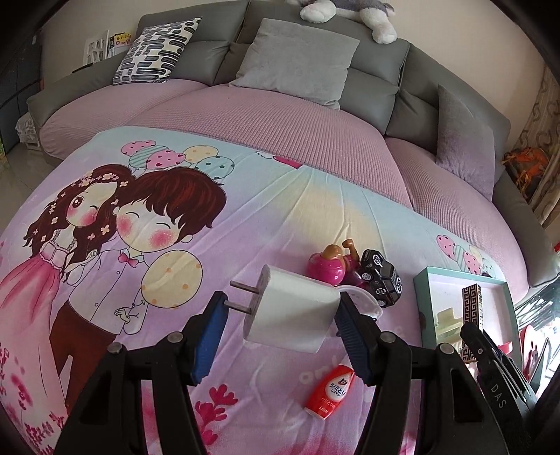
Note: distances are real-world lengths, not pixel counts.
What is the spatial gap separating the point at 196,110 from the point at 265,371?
56.1 cm

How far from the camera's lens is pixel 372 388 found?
0.160 meters

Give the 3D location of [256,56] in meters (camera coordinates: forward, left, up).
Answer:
(0.558, 0.082, 0.664)

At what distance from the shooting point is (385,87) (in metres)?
0.661

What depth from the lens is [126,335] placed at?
0.144 m

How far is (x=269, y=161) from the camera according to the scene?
0.336 m

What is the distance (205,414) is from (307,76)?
0.857 m

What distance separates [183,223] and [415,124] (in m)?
0.942

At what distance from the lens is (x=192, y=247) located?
214 mm

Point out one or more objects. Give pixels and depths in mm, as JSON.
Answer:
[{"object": "rigid white charger", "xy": [292, 308], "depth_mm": 104}]

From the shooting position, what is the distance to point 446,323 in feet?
0.604

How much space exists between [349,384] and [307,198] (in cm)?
23.4

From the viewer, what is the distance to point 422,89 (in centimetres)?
61.8

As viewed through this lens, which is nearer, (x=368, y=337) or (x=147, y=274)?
(x=368, y=337)

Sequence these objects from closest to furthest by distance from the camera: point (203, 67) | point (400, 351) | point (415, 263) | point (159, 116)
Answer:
point (400, 351), point (415, 263), point (159, 116), point (203, 67)

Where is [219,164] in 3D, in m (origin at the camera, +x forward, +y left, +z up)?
(0.303, 0.091, 0.116)

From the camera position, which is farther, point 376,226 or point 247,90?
point 247,90

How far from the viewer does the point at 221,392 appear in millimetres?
139
